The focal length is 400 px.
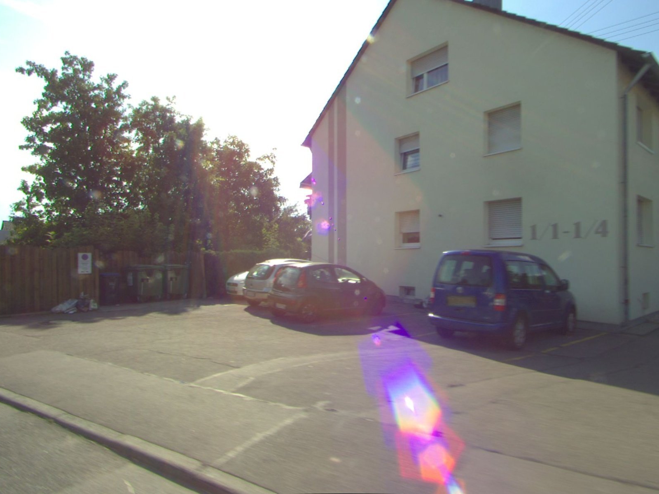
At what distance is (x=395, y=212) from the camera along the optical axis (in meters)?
15.1

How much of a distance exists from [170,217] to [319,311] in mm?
15429

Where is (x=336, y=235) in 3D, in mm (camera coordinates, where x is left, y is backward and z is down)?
(-304, -17744, -482)

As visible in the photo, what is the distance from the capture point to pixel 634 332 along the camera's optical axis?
32.5ft

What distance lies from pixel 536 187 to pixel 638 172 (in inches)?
107

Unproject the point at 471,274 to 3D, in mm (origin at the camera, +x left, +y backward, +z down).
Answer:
(-3031, -8492, 567)

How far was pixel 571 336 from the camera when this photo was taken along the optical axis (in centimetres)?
905

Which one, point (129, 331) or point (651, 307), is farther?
point (651, 307)

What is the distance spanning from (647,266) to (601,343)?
4.35 m

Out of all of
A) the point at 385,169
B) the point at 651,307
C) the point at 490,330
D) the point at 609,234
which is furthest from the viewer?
the point at 385,169

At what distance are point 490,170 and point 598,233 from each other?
11.5ft

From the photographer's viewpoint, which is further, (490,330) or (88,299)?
(88,299)

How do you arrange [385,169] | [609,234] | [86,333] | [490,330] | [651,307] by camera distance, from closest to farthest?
[490,330] → [86,333] → [609,234] → [651,307] → [385,169]

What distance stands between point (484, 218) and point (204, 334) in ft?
28.7

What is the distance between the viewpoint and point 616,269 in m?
9.56

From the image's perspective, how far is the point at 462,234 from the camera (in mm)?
12867

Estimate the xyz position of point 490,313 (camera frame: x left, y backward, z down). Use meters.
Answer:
(-2.92, -7.19, 1.16)

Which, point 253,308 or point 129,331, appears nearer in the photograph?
point 129,331

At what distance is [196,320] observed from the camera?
1047 centimetres

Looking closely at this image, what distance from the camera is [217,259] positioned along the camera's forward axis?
16.0 metres

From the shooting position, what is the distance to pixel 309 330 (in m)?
9.56

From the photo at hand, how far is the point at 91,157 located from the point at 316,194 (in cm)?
1252

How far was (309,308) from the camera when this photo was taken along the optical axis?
33.3ft
